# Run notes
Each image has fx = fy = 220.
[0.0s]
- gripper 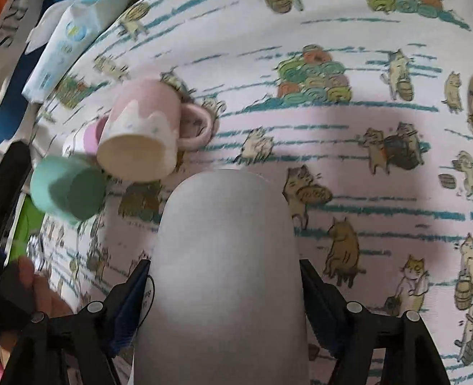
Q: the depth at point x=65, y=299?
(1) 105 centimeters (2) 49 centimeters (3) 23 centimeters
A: (3) 23 centimeters
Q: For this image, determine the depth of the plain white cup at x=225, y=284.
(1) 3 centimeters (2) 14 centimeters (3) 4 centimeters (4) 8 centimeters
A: (4) 8 centimeters
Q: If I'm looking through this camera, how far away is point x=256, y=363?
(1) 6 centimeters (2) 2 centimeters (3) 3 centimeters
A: (1) 6 centimeters
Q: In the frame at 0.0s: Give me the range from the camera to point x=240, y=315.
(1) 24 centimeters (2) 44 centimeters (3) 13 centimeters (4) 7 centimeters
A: (4) 7 centimeters
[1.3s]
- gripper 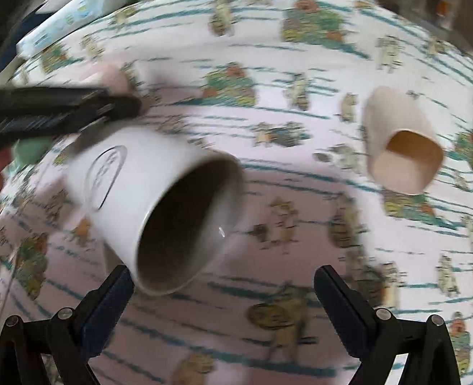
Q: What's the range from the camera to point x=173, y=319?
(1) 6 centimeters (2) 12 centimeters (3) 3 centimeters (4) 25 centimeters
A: (2) 12 centimeters
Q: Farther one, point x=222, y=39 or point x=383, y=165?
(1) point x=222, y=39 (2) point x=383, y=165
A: (1) point x=222, y=39
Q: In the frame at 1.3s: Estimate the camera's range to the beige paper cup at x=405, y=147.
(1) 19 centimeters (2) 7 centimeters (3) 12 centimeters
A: (1) 19 centimeters
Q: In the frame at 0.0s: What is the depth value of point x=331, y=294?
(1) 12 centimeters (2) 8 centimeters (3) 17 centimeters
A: (2) 8 centimeters
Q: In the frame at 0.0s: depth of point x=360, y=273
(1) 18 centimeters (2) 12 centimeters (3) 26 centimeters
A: (2) 12 centimeters
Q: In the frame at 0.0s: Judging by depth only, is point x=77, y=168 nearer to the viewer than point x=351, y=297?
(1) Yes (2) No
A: (2) No
